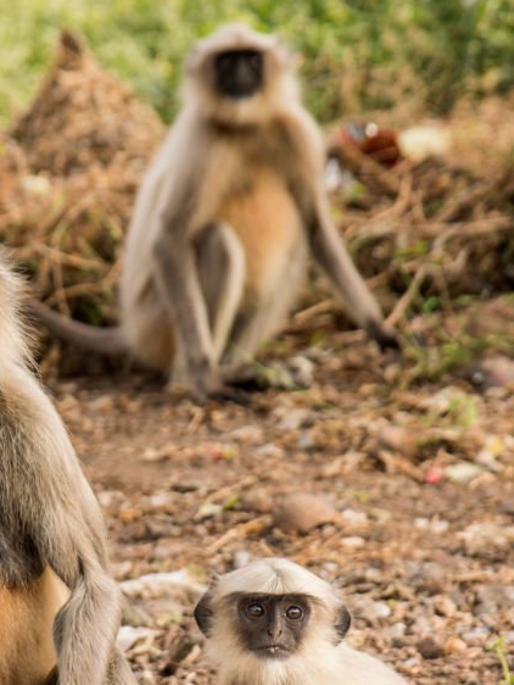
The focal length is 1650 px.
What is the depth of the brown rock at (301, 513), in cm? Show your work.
Edge pixels: (271, 513), (338, 514)
Real span ~ 22.9 cm
Apparent span = sqrt((338 - 271)**2 + (514 - 513)**2) = 67 px
Depth = focal length * real span / apparent span = 1650 * 22.9 / 67 = 564.0 cm
